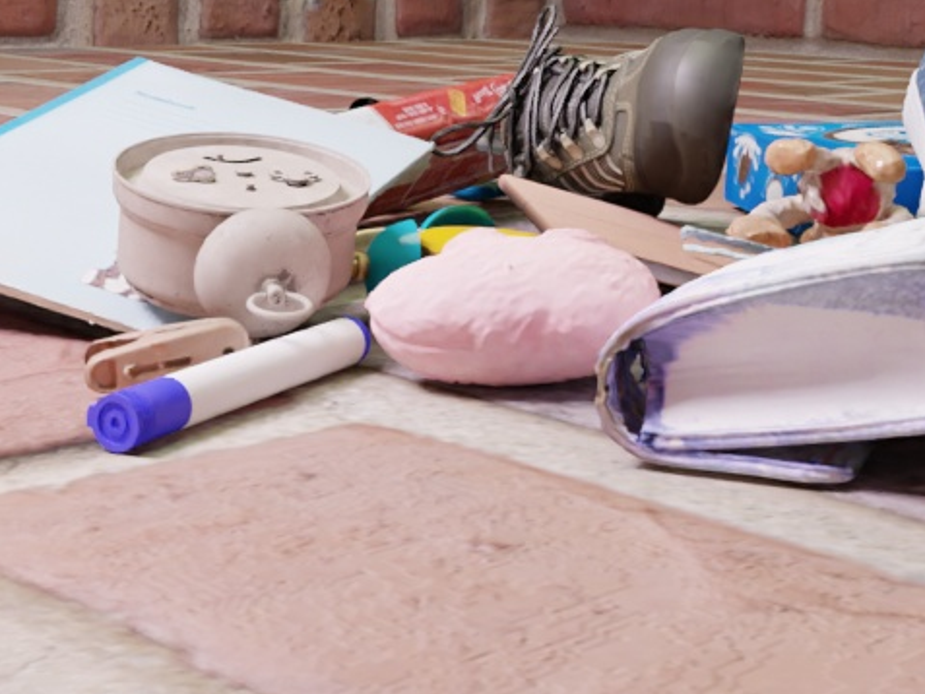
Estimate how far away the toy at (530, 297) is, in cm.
67.8
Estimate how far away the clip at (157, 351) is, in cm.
63.7
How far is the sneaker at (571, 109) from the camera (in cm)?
95.8
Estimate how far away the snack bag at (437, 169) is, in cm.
107.0
